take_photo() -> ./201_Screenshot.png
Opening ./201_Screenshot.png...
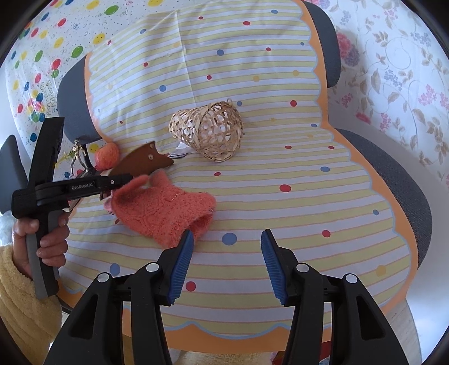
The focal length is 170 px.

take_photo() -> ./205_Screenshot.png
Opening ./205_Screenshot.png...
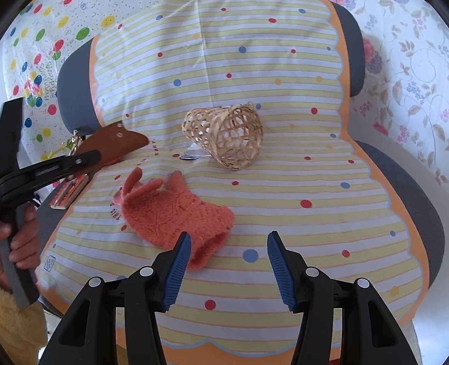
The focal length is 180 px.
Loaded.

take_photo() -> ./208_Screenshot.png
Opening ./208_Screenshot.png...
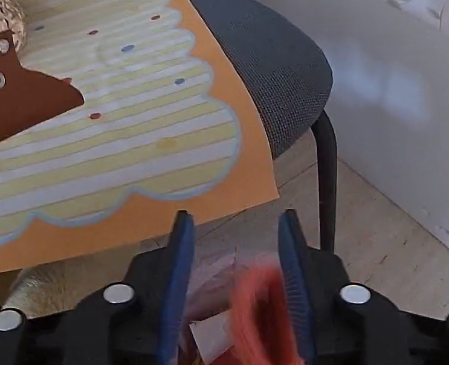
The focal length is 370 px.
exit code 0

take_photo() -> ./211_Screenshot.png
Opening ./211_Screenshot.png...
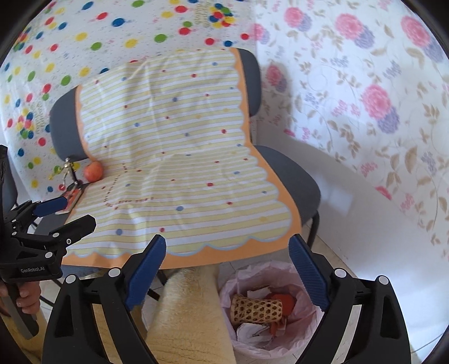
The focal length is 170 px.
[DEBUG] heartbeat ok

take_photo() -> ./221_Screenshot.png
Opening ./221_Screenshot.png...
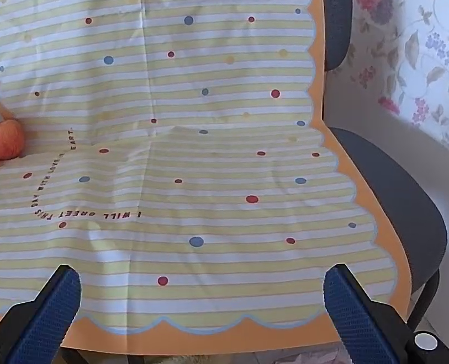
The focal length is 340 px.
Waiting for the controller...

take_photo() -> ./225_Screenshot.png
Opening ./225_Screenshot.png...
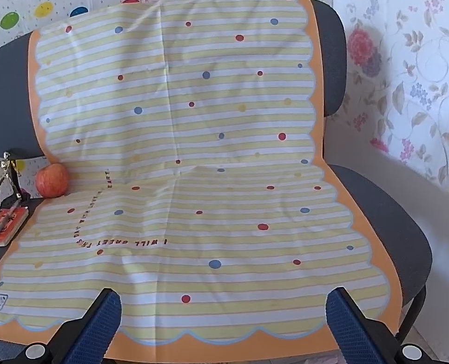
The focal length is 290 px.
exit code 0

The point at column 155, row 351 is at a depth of 25.3cm.
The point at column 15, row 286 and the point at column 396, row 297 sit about 50.3cm from each other.
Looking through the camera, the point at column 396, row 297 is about 27.8cm away.
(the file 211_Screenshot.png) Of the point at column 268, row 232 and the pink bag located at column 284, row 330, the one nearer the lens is the point at column 268, row 232.
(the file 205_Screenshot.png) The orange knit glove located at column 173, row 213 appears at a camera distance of 19.6cm.
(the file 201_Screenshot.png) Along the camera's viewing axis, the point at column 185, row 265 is 9.1cm out.
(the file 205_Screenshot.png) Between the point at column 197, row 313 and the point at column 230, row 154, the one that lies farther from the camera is the point at column 230, row 154.
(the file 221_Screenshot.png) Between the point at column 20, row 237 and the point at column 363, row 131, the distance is 83.2cm.
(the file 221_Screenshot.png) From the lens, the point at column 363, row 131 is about 86.4cm away.
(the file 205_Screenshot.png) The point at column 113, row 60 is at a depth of 28.2cm.
